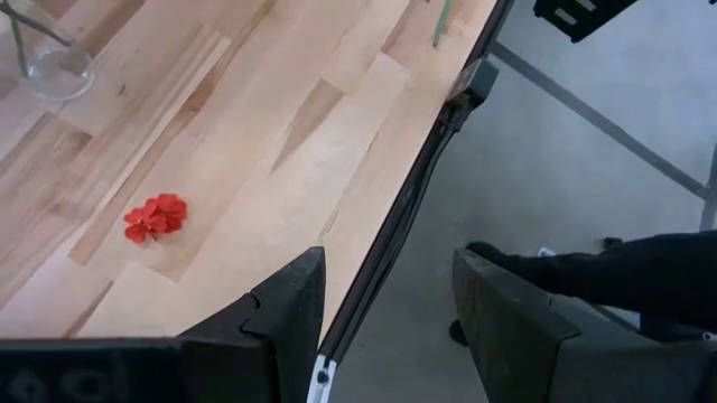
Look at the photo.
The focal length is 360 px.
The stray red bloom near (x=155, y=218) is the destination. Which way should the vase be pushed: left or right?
right
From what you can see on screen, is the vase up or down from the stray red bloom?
up
